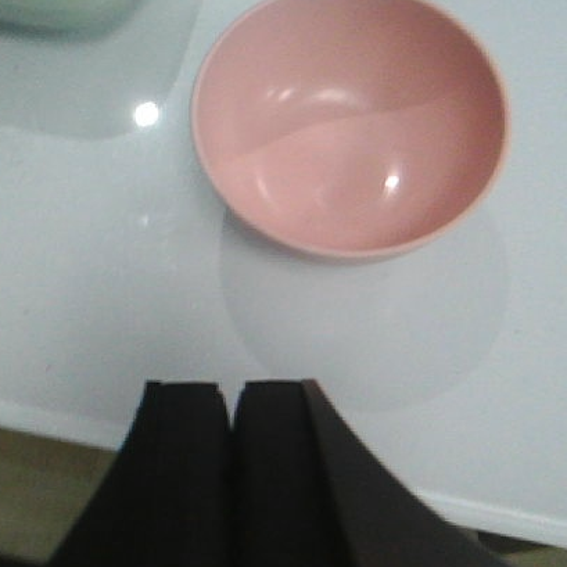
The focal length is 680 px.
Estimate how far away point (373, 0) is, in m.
0.319
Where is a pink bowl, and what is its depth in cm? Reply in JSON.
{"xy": [351, 106], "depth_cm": 34.3}
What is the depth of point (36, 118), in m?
0.365
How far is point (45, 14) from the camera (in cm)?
34.1
